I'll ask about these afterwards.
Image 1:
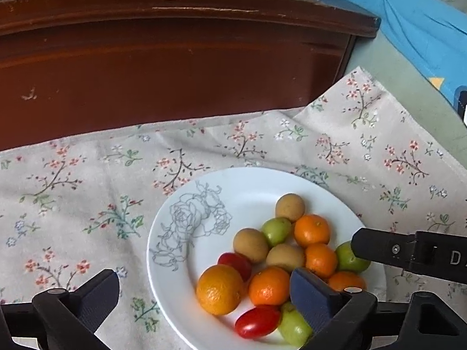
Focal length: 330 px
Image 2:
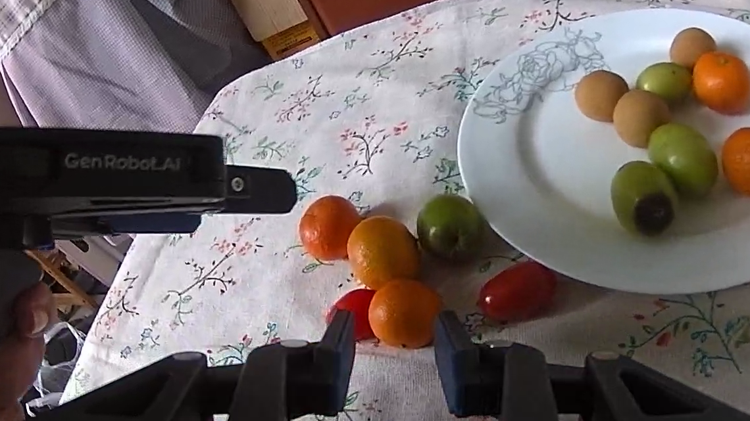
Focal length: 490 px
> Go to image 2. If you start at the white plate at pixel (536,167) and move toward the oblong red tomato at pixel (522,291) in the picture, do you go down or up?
down
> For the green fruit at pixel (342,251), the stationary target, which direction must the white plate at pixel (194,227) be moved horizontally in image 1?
right
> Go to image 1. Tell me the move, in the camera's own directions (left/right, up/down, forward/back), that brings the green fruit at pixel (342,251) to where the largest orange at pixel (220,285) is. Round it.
10cm left, 1cm down and 4cm back
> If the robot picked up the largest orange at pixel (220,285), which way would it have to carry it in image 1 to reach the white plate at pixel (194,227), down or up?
up
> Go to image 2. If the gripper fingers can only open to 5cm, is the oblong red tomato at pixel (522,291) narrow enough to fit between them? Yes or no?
yes
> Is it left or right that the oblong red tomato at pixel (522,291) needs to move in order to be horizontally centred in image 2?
left
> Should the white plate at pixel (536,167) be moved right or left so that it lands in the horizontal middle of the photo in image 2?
left
